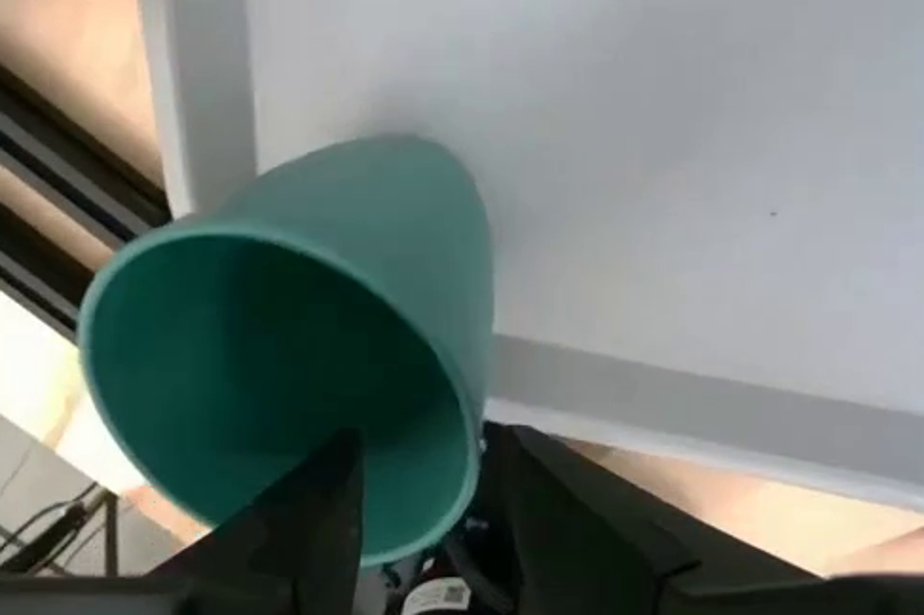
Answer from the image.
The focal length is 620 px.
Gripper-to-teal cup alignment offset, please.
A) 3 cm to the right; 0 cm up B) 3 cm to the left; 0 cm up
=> B)
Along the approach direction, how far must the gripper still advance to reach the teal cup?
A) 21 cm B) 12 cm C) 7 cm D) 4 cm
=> C)
